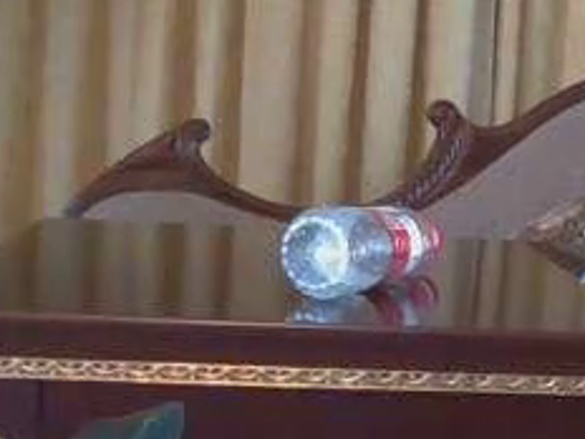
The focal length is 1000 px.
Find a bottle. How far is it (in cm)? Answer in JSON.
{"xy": [341, 253], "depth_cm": 67.8}
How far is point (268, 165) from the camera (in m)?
2.78
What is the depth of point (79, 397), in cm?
62.5
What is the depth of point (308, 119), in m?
2.80
